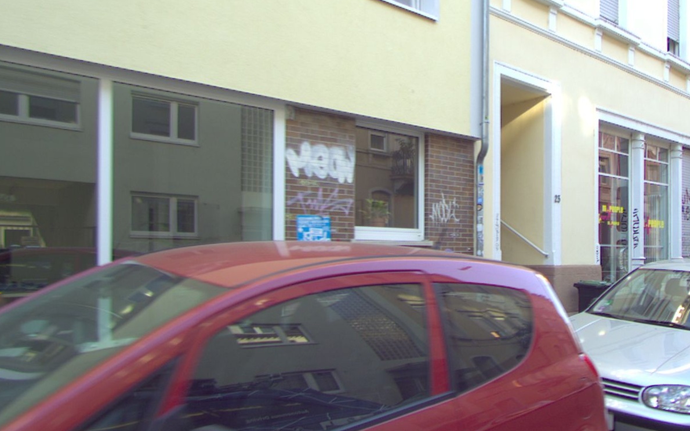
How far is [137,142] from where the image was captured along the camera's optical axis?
10.3m

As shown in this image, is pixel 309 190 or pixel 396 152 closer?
pixel 309 190

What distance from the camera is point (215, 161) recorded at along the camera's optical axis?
399 inches

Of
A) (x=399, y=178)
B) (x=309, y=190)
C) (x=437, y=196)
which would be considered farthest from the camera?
(x=399, y=178)

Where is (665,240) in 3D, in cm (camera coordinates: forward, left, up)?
(1168, -682, -51)

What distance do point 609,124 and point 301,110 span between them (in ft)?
21.9

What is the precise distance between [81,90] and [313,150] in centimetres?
285

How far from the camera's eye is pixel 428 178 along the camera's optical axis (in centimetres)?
730

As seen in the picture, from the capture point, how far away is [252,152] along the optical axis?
6782mm

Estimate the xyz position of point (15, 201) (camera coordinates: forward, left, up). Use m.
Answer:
(9.70, 5.20, 0.20)

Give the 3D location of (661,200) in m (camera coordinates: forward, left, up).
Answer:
(11.78, -6.77, 0.31)

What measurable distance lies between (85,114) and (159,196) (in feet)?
5.42

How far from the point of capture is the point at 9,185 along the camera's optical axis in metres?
9.67

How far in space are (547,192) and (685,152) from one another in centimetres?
519

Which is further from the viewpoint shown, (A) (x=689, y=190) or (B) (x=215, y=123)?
(A) (x=689, y=190)

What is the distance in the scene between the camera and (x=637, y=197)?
1065 cm

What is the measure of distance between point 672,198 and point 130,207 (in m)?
11.0

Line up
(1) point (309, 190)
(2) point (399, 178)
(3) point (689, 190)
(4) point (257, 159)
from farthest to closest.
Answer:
(3) point (689, 190) → (2) point (399, 178) → (4) point (257, 159) → (1) point (309, 190)

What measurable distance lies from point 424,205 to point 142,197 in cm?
578

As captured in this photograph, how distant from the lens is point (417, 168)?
292 inches

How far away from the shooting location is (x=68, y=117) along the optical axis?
848cm

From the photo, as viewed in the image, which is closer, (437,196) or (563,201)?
(437,196)

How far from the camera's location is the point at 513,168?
9573 mm
